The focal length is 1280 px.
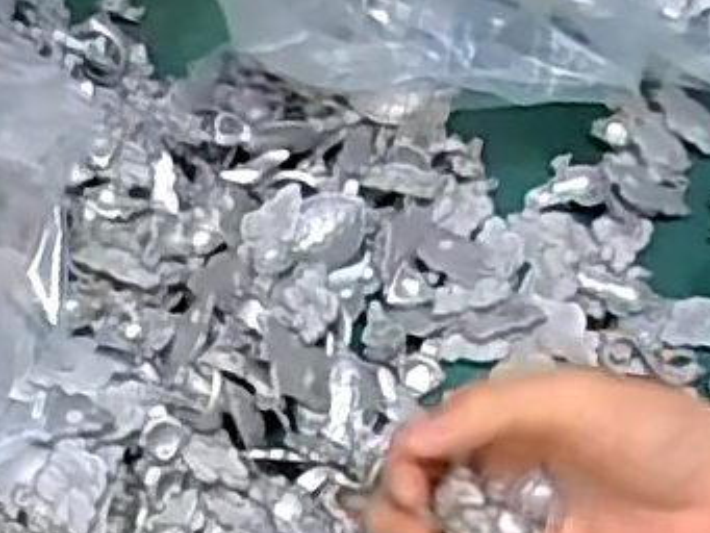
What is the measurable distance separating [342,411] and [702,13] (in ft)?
0.83

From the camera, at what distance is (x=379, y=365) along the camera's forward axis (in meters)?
0.48

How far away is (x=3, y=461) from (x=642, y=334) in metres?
0.24

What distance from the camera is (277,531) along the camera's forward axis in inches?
17.18

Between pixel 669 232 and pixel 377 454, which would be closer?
pixel 377 454

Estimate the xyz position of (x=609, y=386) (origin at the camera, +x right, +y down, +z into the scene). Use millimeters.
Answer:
(74, 35, 374)

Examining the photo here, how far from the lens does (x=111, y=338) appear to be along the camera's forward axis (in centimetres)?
45.2

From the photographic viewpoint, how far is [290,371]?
458 mm

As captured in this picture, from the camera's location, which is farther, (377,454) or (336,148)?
(336,148)

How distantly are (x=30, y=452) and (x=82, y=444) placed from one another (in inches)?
0.67

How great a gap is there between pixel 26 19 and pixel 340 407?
249 millimetres

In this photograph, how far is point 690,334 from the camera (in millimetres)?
491

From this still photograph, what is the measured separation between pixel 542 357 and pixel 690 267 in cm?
7.3

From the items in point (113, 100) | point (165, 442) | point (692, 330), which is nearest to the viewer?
point (165, 442)

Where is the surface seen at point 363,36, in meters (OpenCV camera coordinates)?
(0.003, -0.089, 0.501)

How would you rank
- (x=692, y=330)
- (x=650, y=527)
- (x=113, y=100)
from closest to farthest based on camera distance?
(x=650, y=527)
(x=692, y=330)
(x=113, y=100)

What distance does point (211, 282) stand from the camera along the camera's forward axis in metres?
0.47

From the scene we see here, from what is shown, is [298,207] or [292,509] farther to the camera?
[298,207]

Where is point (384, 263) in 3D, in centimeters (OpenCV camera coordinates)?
(1.1, -0.1, 51.0)

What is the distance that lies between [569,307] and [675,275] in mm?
48

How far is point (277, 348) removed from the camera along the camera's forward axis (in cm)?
45.6

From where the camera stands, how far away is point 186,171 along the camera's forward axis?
54.1 centimetres

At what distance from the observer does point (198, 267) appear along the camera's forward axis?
471 millimetres
